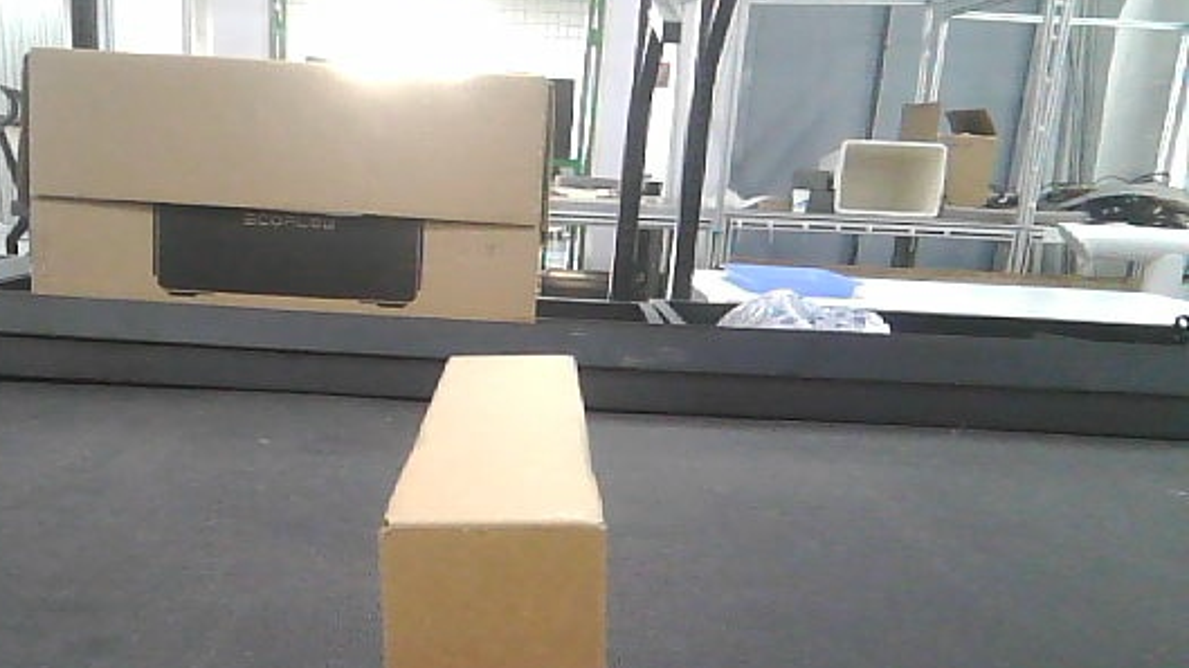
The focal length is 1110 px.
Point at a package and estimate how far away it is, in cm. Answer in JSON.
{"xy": [192, 178], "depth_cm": 100.7}
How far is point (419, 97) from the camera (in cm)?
99.3
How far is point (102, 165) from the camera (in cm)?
100.3
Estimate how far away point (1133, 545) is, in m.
0.74
